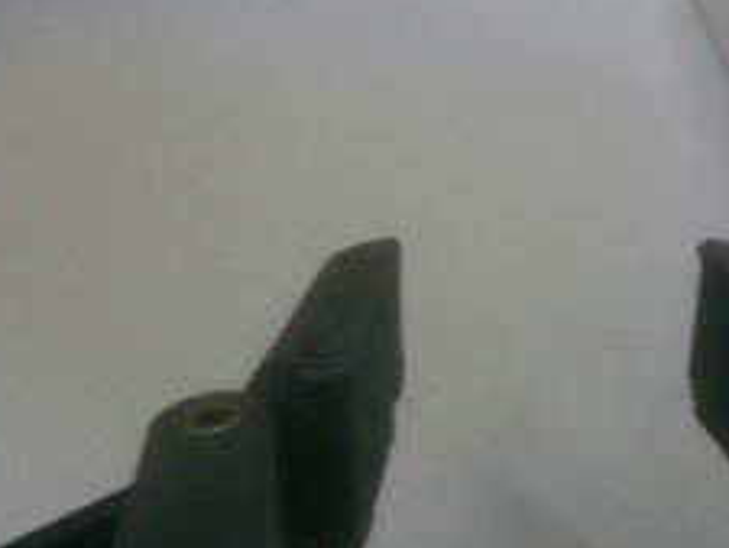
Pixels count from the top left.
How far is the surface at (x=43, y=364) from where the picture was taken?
7.2 inches
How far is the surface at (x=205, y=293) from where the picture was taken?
7.6 inches
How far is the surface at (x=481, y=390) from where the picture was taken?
6.3 inches
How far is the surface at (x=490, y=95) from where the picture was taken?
9.5 inches
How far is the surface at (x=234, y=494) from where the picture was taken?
2.4 inches
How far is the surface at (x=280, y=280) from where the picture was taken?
7.6 inches
